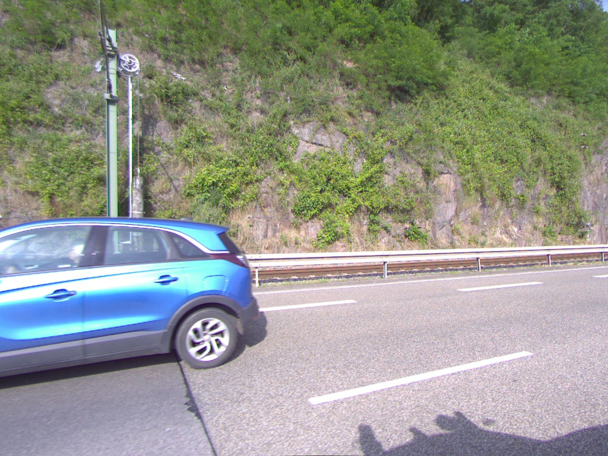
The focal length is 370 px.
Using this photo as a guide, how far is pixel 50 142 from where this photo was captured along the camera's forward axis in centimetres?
1451

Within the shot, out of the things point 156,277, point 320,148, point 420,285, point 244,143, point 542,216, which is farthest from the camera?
point 542,216

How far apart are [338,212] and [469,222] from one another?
9135mm

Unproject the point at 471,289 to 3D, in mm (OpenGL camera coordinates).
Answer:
(3776, -1333, -8217)

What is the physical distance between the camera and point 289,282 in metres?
4.39

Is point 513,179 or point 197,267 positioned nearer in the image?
point 197,267

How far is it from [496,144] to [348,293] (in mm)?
21061

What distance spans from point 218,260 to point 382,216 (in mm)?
15444

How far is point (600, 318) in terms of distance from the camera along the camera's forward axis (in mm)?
5665

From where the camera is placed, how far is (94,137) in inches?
610

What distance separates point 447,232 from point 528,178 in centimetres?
880

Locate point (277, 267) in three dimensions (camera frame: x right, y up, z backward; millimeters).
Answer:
(-310, -448, -4409)

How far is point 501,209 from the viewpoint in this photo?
920 inches

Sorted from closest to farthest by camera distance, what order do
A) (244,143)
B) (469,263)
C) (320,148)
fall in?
(469,263) → (244,143) → (320,148)

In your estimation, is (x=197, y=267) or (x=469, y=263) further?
(x=469, y=263)

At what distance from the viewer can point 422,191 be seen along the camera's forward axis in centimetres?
1966

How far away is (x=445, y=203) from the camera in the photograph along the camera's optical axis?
21.0 meters

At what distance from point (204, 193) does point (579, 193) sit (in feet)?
92.7

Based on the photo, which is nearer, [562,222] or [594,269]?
[594,269]

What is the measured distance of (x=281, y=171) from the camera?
16962 millimetres

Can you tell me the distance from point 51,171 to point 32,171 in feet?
2.04

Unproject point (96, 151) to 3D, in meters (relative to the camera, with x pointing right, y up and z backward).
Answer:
(-7.83, 2.78, -14.69)

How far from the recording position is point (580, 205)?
26469mm
